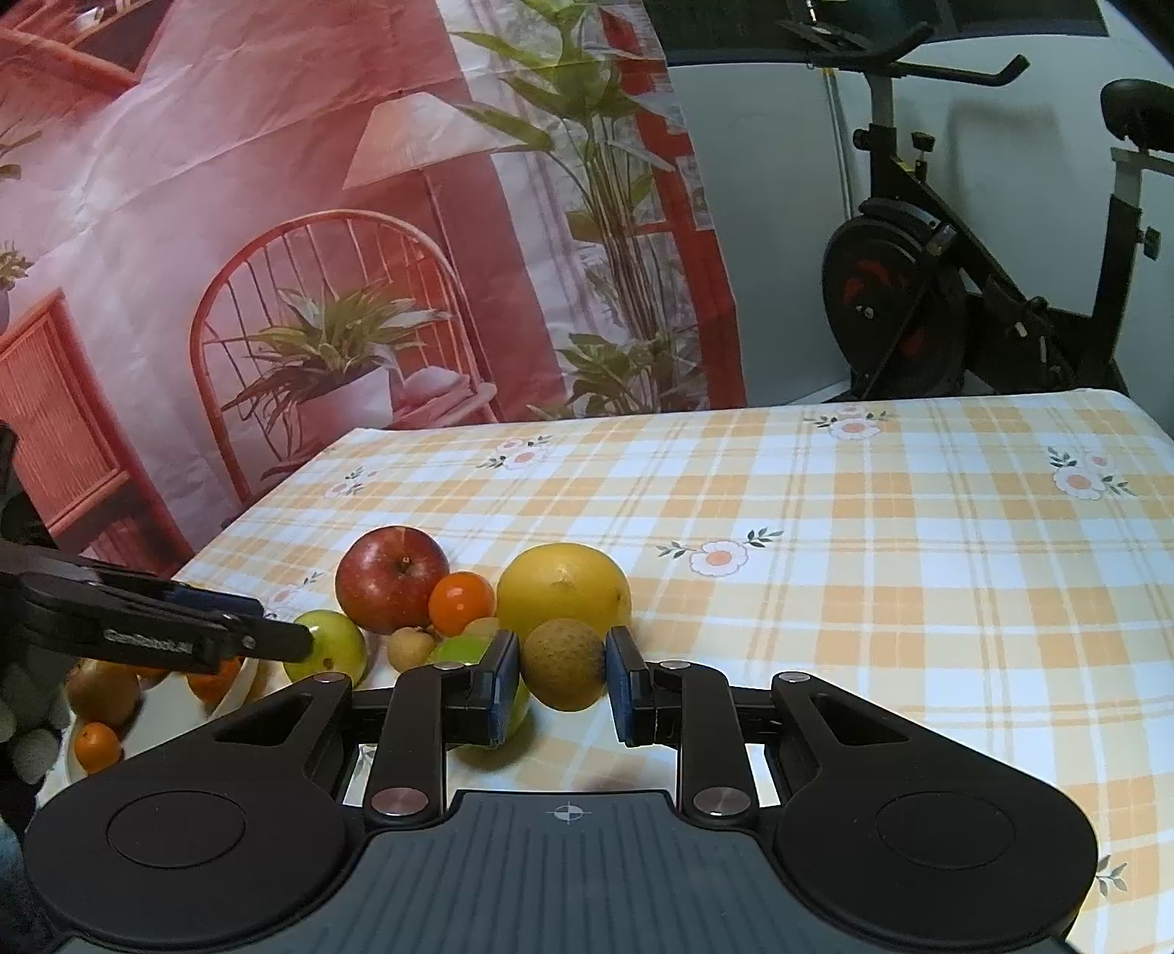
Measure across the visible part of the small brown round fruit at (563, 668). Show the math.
Physical size ≈ 2.4 cm
Edge pixels: (563, 618), (563, 711)
Size in the image = 711 − 618 = 93 px
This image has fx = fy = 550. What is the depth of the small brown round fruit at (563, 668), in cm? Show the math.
Distance = focal length × physical size ÷ size in the image = 550 × 2.4 ÷ 93 = 14.2 cm
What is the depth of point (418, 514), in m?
0.431
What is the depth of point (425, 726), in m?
0.077
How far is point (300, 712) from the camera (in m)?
0.079
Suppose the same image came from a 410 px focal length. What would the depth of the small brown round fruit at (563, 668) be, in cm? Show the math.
Distance = focal length × physical size ÷ size in the image = 410 × 2.4 ÷ 93 = 10.6 cm
